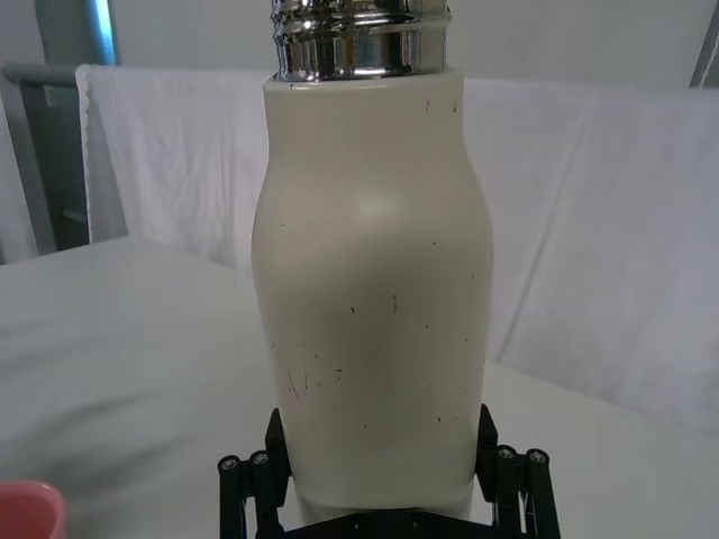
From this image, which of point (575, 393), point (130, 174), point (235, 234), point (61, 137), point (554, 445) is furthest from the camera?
point (61, 137)

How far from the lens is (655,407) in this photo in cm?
50.2

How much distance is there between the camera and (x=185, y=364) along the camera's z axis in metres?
0.50

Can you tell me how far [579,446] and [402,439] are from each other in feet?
1.19

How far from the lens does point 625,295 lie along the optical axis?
0.48 metres

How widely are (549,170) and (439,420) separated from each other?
42.5 centimetres

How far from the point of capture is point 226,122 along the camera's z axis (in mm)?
715

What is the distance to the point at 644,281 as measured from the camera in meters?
0.47

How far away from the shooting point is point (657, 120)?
16.58 inches

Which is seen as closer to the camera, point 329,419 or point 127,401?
point 329,419

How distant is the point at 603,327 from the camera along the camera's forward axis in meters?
0.51

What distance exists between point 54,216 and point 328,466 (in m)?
1.36

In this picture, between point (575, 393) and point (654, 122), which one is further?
point (575, 393)

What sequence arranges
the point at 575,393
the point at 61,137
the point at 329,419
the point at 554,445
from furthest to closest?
the point at 61,137 > the point at 575,393 > the point at 554,445 > the point at 329,419

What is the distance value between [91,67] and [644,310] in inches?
41.04

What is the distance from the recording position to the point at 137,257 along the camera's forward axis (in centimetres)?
79.3

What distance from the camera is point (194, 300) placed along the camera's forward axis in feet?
2.14

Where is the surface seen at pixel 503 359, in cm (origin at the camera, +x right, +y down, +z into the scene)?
(18.5, 11.0, 58.2)

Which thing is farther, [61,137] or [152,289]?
[61,137]

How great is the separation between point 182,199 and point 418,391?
0.81 meters

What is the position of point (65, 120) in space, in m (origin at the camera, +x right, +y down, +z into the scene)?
(-0.717, -0.376, 1.056)

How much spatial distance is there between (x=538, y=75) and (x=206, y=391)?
58.6cm

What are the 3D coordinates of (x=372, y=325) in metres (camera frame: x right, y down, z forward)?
(0.002, 0.012, 0.112)
